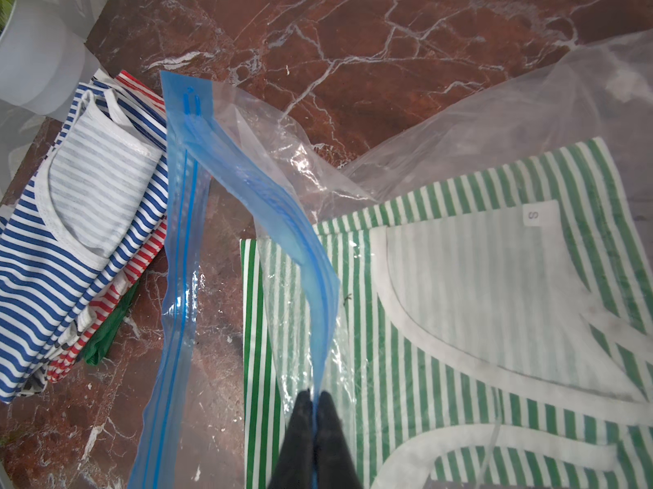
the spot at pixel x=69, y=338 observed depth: 25.2 cm.
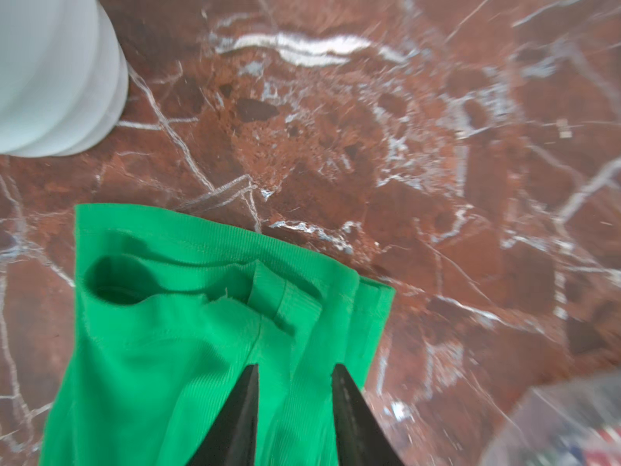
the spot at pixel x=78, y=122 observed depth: 13.1 cm.
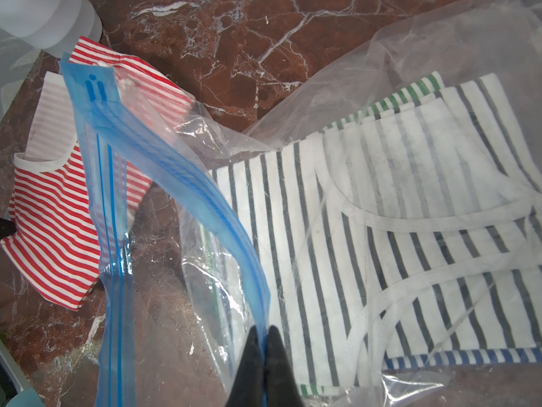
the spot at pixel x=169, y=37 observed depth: 33.4 cm.
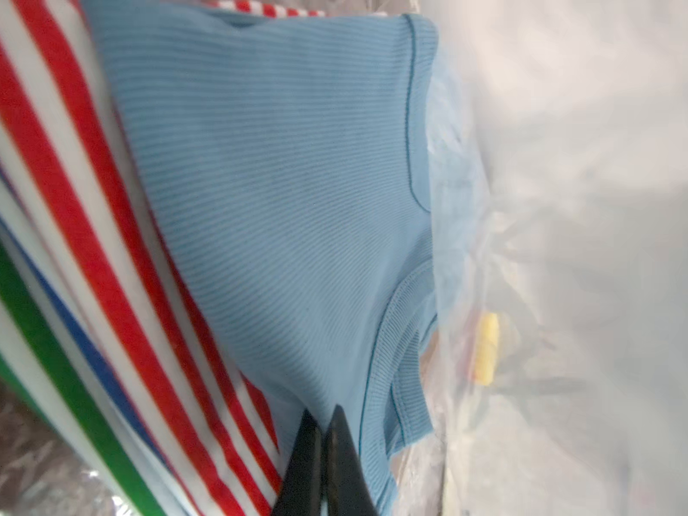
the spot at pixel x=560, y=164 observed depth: 59.5 cm.
